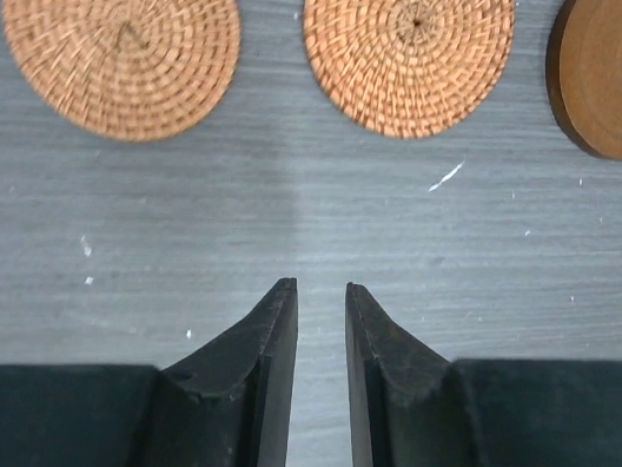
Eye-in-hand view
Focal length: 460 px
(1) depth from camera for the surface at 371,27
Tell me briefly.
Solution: 0.220 metres, roughly.
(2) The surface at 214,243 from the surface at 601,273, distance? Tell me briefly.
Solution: Just about 0.229 metres.
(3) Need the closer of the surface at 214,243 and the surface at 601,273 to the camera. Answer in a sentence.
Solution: The surface at 214,243 is in front.
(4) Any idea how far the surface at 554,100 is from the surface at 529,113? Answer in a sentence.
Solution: I get 0.014 metres.
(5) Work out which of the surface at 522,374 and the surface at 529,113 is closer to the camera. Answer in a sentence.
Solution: The closer one is the surface at 522,374.
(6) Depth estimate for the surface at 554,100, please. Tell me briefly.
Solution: About 0.242 metres.
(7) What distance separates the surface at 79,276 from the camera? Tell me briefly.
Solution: Maybe 0.228 metres.
